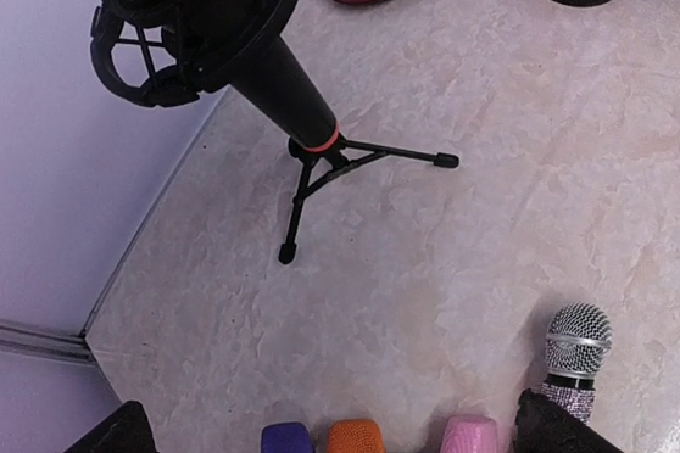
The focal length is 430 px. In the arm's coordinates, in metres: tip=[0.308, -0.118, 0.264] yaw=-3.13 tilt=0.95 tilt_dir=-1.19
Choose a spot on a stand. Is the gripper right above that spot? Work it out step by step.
Stand: pixel (313, 107)
Spot straight below the gripper: (483, 390)
Offset right in the picture ≈ -0.055 m
Offset up in the picture ≈ 0.170 m
Picture right, in the arm's axes = (cos(yaw), sin(yaw)) = (cos(-3.13), sin(-3.13)) = (-1.000, -0.012)
Picture up, in the arm's axes = (-sin(yaw), cos(yaw)) = (0.012, -1.000)
Move = offset right * picture right + offset up * picture up = -0.055 * (-1.000, -0.012) + 0.170 * (0.012, -1.000) = (0.057, -0.169) m
New position = tip + move = (0.308, -0.118) + (0.057, -0.169) = (0.365, -0.287) m
Length of the move = sqrt(0.057^2 + (-0.169)^2) = 0.178 m
Lined up (within 0.02 m)? 0.178 >= 0.02, so no
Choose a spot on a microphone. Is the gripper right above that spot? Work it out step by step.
Microphone: pixel (212, 24)
Spot straight below the gripper: (483, 390)
Offset right in the picture ≈ -0.037 m
Offset up in the picture ≈ 0.131 m
Picture right, in the arm's axes = (cos(yaw), sin(yaw)) = (cos(-3.13), sin(-3.13)) = (-1.000, -0.012)
Picture up, in the arm's axes = (-sin(yaw), cos(yaw)) = (0.012, -1.000)
Move = offset right * picture right + offset up * picture up = -0.037 * (-1.000, -0.012) + 0.131 * (0.012, -1.000) = (0.039, -0.131) m
New position = tip + move = (0.308, -0.118) + (0.039, -0.131) = (0.347, -0.249) m
Length of the move = sqrt(0.039^2 + (-0.131)^2) = 0.137 m
Lined up (within 0.02 m)? 0.137 >= 0.02, so no
